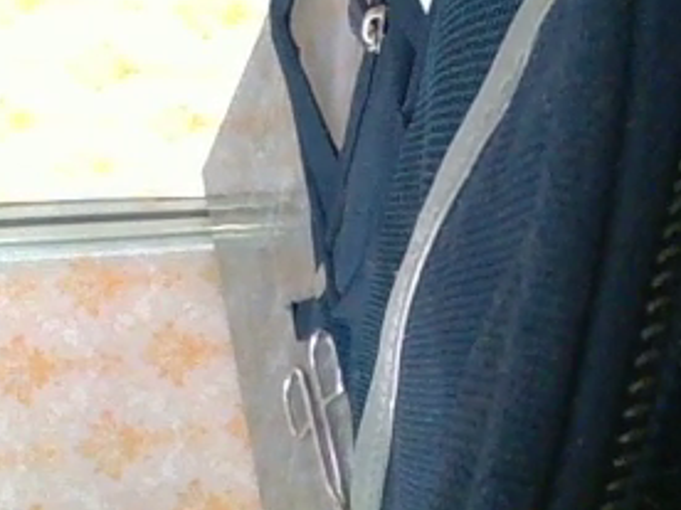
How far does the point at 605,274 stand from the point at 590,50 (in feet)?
0.06

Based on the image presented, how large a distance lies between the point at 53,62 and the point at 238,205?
168 mm

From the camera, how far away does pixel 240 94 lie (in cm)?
72.4

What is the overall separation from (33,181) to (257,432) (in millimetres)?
277

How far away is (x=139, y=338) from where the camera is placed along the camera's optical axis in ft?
2.81

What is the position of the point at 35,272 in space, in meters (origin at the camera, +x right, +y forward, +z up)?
(-0.255, 0.849, -0.015)

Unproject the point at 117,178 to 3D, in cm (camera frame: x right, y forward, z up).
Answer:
(-18.5, 83.6, 6.4)

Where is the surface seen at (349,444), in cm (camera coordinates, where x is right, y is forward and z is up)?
(0.6, 56.2, -11.1)

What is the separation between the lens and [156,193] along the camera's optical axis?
2.867 feet

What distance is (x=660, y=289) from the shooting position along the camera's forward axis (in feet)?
0.23

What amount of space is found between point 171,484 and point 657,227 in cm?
78.7

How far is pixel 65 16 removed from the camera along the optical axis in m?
0.62

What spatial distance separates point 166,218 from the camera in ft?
2.91

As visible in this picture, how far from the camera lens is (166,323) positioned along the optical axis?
86.7 centimetres

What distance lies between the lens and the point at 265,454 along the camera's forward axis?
731 mm

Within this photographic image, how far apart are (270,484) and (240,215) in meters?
0.20

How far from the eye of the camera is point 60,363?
0.83 meters

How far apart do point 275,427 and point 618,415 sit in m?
0.65
